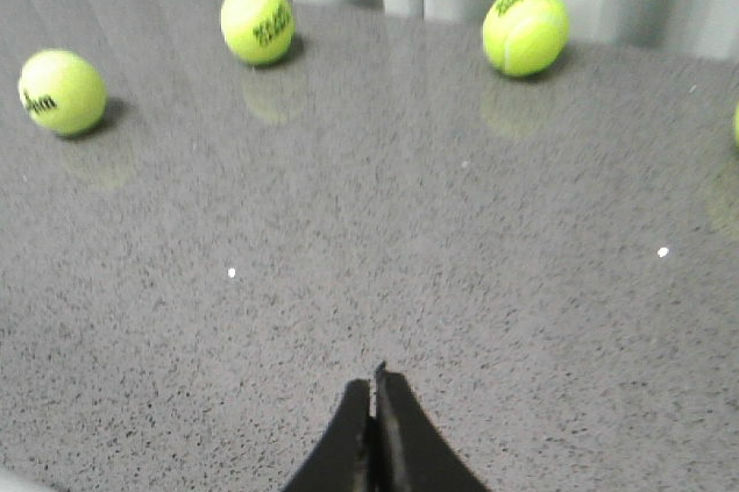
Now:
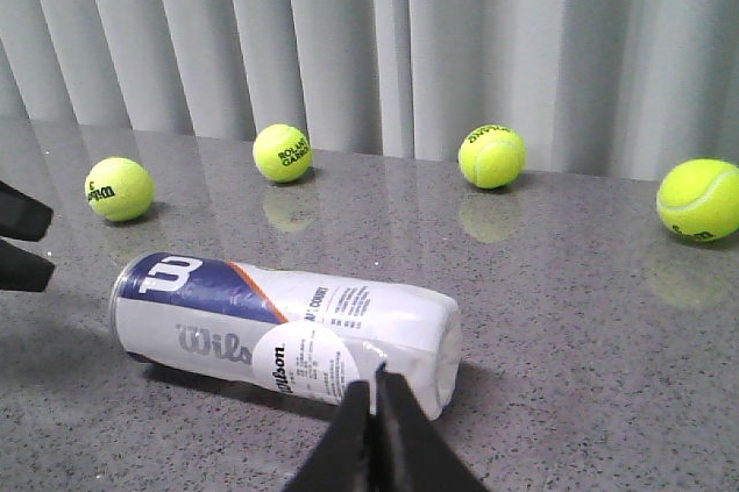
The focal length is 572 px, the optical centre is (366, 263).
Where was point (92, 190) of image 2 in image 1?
[28, 100]
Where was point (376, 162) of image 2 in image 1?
[376, 25]
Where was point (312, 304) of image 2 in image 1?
moved
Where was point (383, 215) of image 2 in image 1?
[388, 122]
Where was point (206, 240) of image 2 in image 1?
[177, 164]
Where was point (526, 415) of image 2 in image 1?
[565, 458]
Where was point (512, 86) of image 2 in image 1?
out of view
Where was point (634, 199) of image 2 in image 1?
[702, 93]
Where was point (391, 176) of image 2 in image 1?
[396, 50]
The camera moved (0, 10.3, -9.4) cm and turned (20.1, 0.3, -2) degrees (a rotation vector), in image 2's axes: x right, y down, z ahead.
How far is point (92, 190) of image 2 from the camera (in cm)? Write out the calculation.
Match in image 1: (28, 100)
Lens distortion: small
Without the rotation = (28, 100) rotated by (-20.1, -0.3, 2) degrees = (40, 293)
Disparity in y = 293 - 190 = 103 px
Pixels from centre = 293 - 263 = 30 px
Depth = (focal length * move down - pixels from centre * move ahead) / disparity = (572 * 10.3 - 30 * (-9.4)) / 103 = (5891.6 - (-282)) / 103 = 6173.6 / 103 = 59.9 cm
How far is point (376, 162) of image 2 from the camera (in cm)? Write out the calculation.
Match in image 1: (376, 25)
Lens distortion: small
Without the rotation = (376, 25) rotated by (-20.1, -0.3, 2) degrees = (377, 238)
Disparity in y = 238 - 162 = 76 px
Pixels from centre = 238 - 263 = -25 px
Depth = (focal length * move down - pixels from centre * move ahead) / disparity = (572 * 10.3 - (-25) * (-9.4)) / 76 = (5891.6 - 235) / 76 = 5656.6 / 76 = 74.4 cm
